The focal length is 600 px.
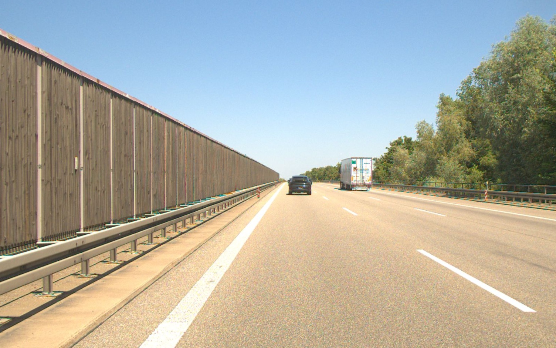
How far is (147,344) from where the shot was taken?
5450mm

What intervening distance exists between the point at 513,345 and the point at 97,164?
9.55 metres

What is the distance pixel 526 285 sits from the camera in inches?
339

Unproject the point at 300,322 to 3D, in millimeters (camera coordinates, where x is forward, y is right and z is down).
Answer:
(6408, 240, 1515)

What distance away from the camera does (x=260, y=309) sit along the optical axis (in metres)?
7.09

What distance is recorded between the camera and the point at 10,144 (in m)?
8.81

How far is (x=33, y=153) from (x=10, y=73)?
1.33 m

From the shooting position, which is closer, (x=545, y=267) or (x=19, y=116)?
(x=19, y=116)

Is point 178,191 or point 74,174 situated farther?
point 178,191

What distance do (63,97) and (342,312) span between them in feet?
21.7

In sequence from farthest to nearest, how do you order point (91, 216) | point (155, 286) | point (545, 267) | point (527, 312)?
1. point (91, 216)
2. point (545, 267)
3. point (155, 286)
4. point (527, 312)

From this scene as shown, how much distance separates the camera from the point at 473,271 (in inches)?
392

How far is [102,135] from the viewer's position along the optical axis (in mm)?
13087

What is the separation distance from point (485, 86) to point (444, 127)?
22215 millimetres

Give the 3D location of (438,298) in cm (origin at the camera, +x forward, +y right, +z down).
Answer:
(762, 207, 153)

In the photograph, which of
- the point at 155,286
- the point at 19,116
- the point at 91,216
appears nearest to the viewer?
the point at 155,286

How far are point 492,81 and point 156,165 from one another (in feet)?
124

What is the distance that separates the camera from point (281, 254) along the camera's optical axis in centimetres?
1211

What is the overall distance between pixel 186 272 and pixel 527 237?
10442 millimetres

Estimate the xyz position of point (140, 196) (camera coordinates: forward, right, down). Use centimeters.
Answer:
(1629, -370, 57)

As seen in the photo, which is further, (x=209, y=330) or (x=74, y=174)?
(x=74, y=174)

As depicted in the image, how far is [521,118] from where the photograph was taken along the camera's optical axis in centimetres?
4278

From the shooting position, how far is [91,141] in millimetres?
12391
